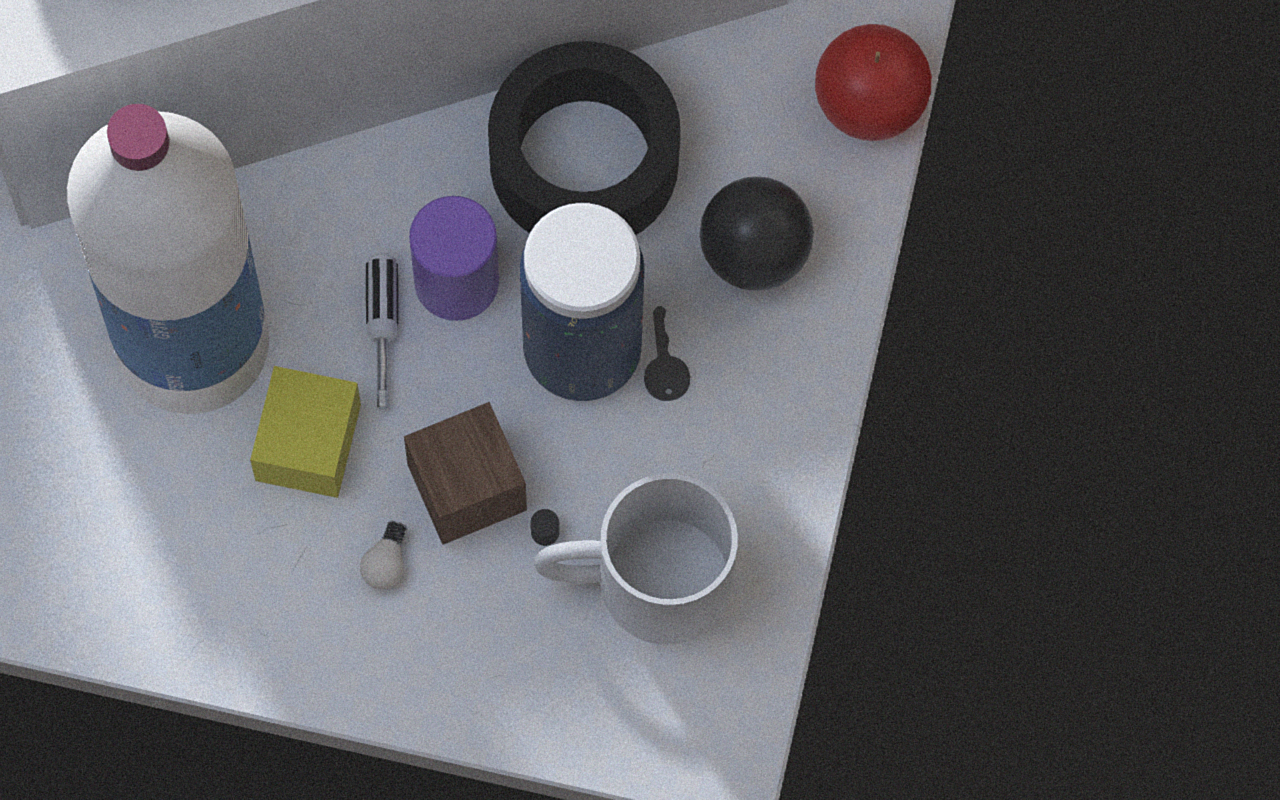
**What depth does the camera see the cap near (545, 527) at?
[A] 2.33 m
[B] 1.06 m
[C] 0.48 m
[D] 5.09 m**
A

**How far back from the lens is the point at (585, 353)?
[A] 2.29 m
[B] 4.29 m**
A

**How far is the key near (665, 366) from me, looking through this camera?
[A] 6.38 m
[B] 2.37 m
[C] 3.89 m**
B

